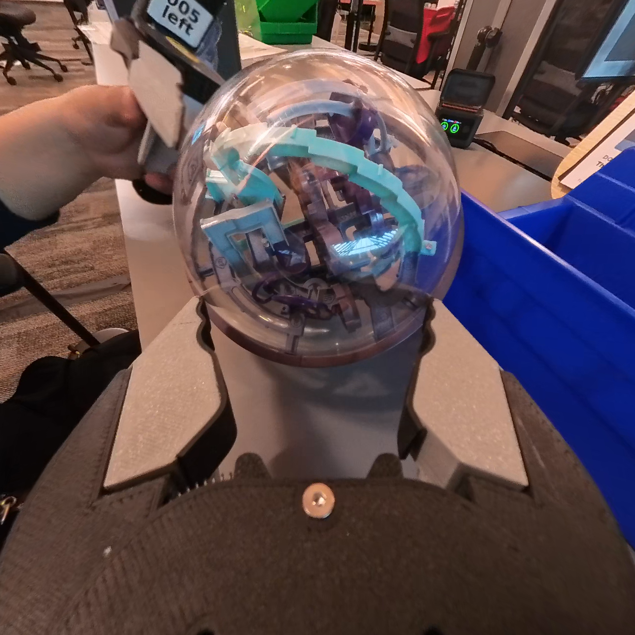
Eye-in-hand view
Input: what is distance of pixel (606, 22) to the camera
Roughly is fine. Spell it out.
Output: forty-three centimetres
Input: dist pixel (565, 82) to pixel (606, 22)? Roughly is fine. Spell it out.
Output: one hundred seventy-nine centimetres
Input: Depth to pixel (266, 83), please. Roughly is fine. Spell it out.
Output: ten centimetres
